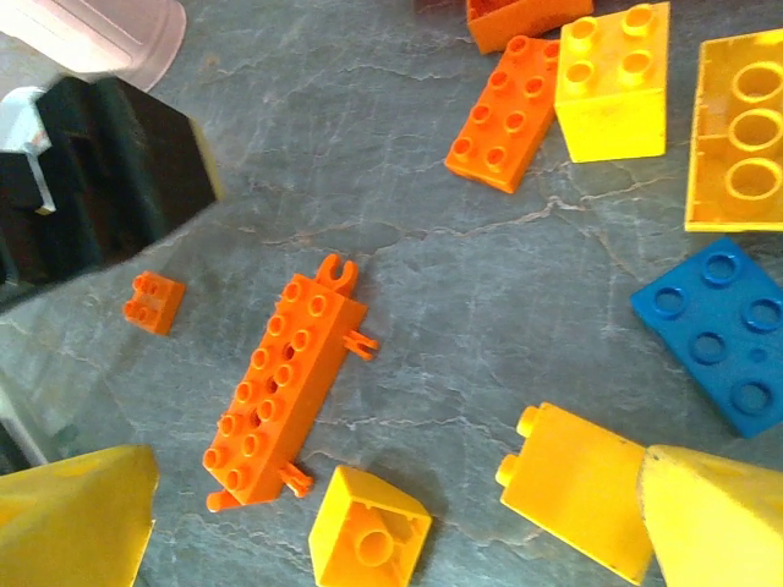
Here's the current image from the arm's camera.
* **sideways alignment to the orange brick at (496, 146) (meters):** right: 0.039
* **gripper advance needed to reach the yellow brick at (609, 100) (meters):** 0.089
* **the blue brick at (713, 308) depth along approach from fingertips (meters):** 0.049
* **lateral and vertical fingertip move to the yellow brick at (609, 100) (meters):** right: 0.066, up: 0.061
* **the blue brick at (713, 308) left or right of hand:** right
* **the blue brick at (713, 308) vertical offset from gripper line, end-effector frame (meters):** up: 0.009
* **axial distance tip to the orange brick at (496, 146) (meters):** 0.126
